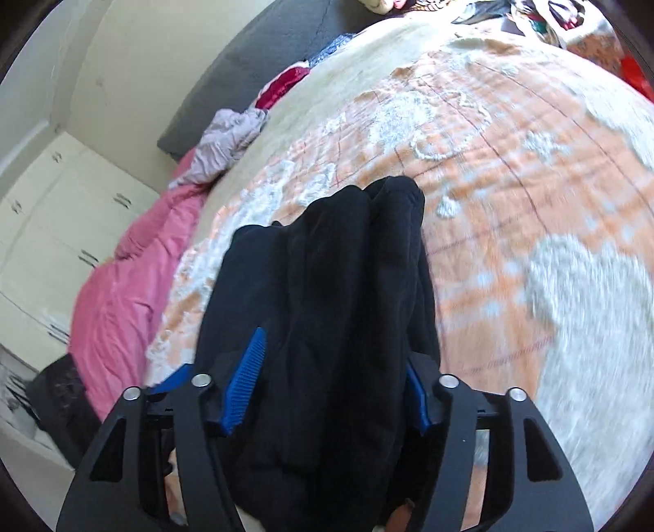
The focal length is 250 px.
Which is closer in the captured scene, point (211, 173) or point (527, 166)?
point (527, 166)

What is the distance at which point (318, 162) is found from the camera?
370mm

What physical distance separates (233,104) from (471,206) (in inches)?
80.56

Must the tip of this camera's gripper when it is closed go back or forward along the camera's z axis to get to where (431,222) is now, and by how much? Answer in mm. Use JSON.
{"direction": "forward", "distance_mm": 44}

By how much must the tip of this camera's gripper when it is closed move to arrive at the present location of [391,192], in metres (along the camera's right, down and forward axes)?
(0.040, -0.084, 0.019)

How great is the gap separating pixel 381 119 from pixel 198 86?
207.9 cm

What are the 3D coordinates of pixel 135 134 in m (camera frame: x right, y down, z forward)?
(-1.979, -1.397, 1.782)

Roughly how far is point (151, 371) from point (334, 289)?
2.393 ft

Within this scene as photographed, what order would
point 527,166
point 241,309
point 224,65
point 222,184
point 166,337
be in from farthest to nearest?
point 224,65 → point 222,184 → point 166,337 → point 241,309 → point 527,166

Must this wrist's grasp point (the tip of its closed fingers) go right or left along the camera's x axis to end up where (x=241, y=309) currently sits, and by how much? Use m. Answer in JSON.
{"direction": "left", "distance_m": 0.070}

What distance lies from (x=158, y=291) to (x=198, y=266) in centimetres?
32.0

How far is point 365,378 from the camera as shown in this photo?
0.308 ft

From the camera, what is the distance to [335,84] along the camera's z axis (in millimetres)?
585

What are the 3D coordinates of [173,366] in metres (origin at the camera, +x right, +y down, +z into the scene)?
(-0.310, 0.201, 0.418)

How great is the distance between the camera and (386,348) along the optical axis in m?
0.10

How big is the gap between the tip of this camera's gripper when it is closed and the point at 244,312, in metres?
0.09

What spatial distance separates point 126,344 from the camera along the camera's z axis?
0.57 m

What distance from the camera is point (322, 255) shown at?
0.15 metres

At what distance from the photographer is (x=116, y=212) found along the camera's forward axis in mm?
1943

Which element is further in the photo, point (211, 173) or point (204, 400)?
point (211, 173)

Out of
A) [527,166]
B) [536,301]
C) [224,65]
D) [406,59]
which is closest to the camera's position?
[536,301]

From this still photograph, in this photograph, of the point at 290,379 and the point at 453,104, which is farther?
the point at 453,104

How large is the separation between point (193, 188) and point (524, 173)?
1223mm

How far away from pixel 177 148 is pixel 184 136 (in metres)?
0.16

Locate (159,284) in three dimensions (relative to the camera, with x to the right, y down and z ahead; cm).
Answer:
(-56.1, 5.5, 71.8)

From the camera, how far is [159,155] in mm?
2046

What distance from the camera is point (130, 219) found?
2091 millimetres
